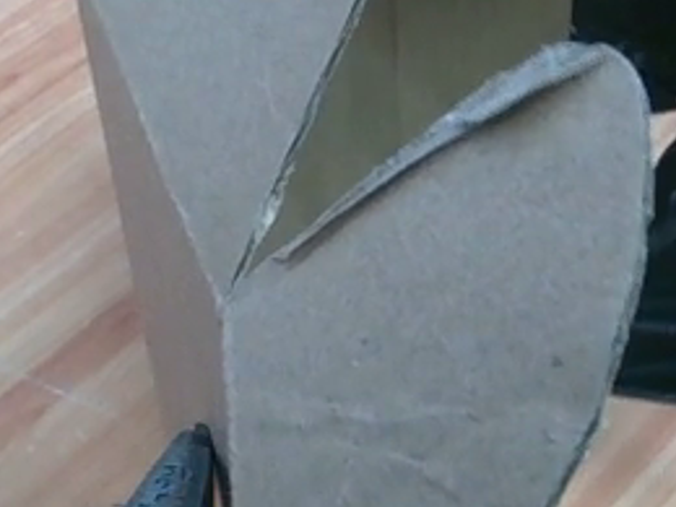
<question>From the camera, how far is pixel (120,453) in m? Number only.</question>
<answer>0.313</answer>
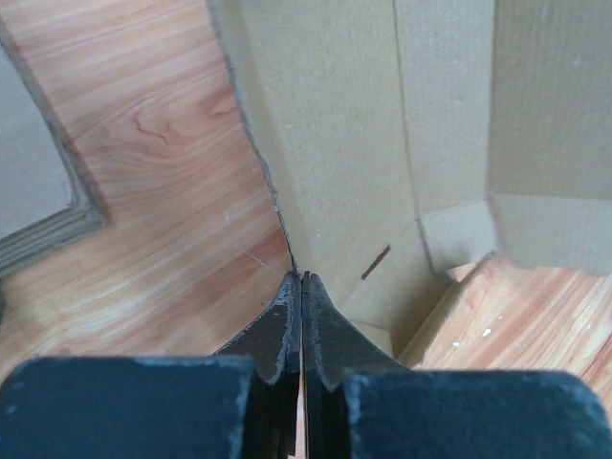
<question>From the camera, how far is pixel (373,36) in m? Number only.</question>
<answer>0.170</answer>
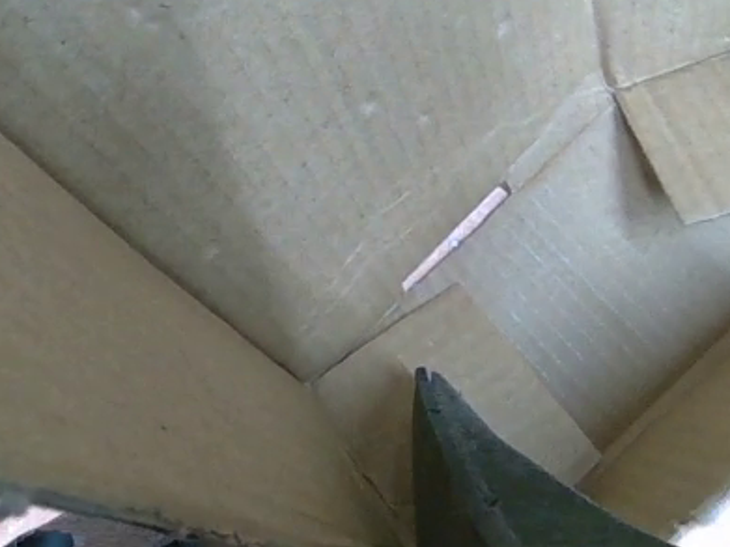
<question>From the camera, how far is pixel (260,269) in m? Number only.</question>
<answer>0.140</answer>
